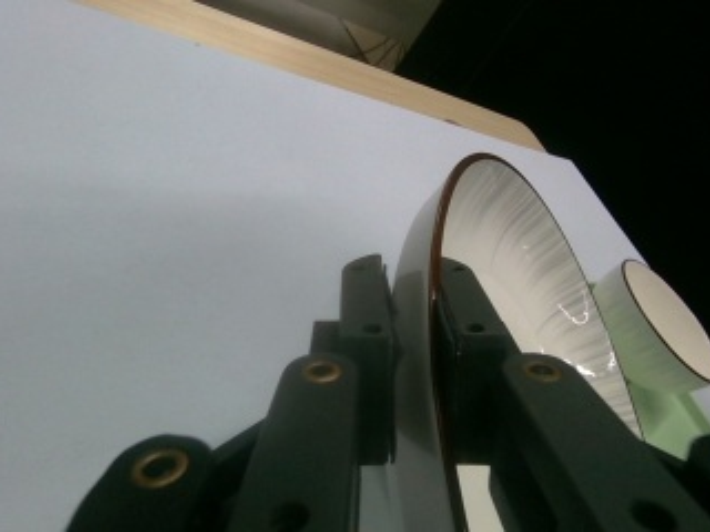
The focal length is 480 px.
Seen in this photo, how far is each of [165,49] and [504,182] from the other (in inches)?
10.24

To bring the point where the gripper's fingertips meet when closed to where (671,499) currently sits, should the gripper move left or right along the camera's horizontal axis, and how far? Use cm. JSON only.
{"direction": "right", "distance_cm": 2.0}

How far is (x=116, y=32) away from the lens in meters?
0.31

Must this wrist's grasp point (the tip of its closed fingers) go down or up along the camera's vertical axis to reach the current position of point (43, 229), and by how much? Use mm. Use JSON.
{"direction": "up", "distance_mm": 23}

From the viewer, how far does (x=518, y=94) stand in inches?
51.76

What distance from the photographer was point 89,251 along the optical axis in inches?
8.32

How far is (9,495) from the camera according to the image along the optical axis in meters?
0.15

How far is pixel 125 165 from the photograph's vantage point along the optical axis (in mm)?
250

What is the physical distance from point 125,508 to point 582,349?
0.659 feet

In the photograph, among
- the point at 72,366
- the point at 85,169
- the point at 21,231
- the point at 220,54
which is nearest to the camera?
the point at 72,366

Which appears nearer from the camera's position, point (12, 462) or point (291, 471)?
point (291, 471)

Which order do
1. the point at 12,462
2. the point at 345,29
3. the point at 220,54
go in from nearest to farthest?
1. the point at 12,462
2. the point at 220,54
3. the point at 345,29

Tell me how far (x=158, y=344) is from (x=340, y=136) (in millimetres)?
244

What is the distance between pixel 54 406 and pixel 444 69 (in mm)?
1494

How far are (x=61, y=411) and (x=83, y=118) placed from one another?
0.520 feet

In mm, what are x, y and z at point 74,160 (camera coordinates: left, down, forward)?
(137, -51, 234)

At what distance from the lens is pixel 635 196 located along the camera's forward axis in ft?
3.63

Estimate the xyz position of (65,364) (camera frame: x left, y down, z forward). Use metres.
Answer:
(0.107, 0.037, 0.178)

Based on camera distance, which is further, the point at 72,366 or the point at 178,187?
the point at 178,187

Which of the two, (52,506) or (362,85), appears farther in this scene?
(362,85)

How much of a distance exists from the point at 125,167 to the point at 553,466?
253 mm

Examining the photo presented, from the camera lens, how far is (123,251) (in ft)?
0.72

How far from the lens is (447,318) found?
3.33 inches

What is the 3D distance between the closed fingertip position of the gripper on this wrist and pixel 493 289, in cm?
9.9

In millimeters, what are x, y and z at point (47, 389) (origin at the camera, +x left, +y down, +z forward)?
(108, 43, 169)

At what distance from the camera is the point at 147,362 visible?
0.643 ft

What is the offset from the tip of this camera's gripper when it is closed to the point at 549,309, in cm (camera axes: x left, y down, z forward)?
(-7.4, 1.1, 9.5)
